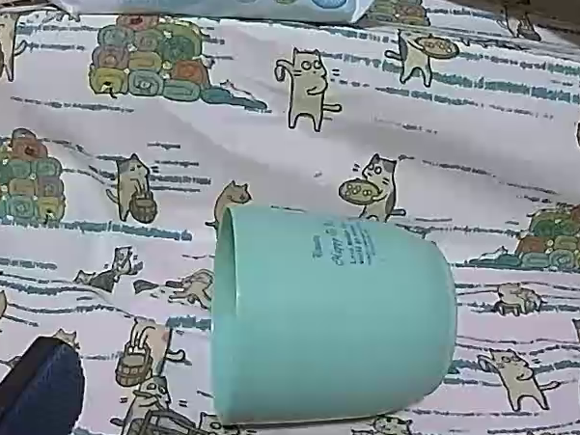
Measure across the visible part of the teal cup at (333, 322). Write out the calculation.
True span ≈ 8.2 cm
Edges: (333, 217), (333, 420)
Span in pixels = 420 - 217 = 203 px
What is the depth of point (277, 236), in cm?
21.6
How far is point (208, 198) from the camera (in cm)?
38.3
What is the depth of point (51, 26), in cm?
33.6
